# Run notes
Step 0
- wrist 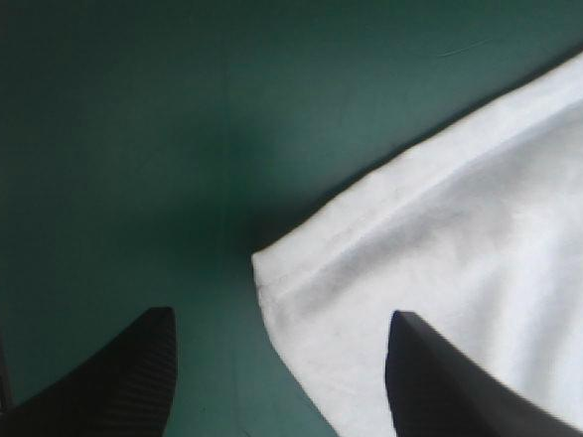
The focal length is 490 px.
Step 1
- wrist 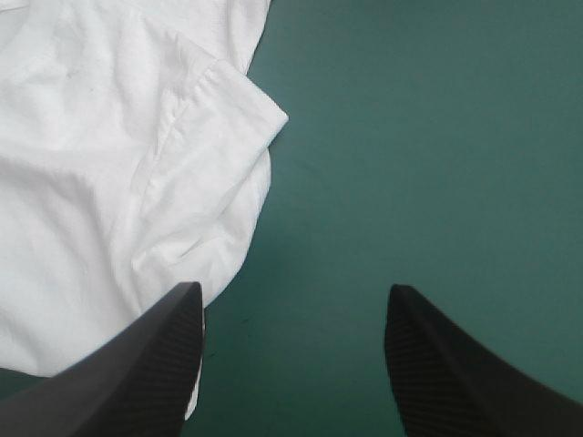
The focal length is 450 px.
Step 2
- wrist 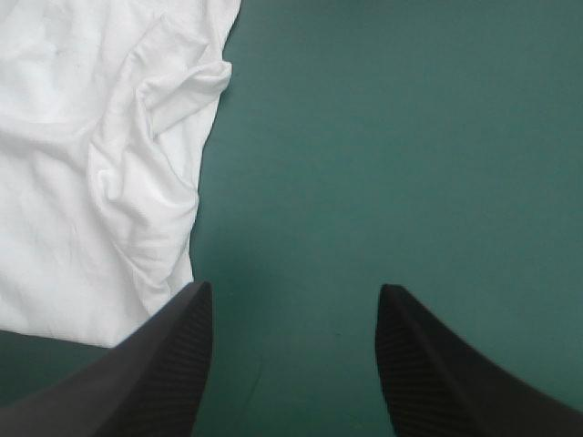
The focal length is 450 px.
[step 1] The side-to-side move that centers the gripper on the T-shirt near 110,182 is 0.119 metres to the left.
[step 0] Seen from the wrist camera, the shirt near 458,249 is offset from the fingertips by 0.066 metres to the right.
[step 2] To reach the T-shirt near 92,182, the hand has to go left.
